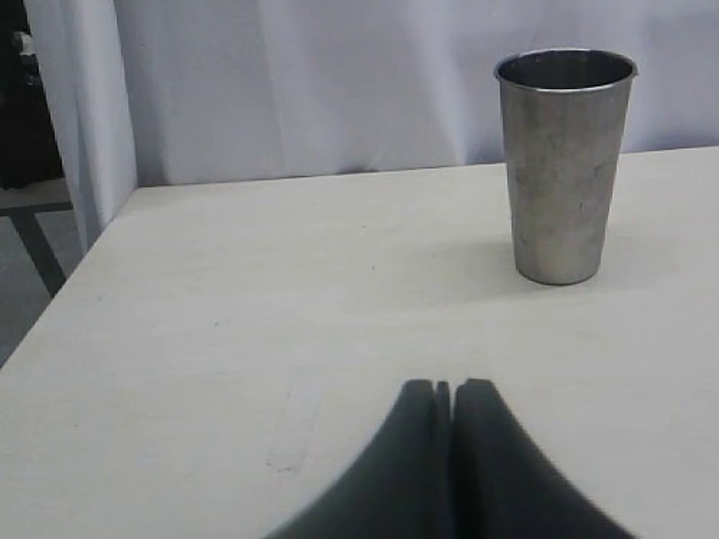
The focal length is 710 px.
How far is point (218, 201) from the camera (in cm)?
63.7
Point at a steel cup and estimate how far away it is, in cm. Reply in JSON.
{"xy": [564, 165], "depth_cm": 43.9}
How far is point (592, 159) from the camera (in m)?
0.441
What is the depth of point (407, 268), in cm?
52.3
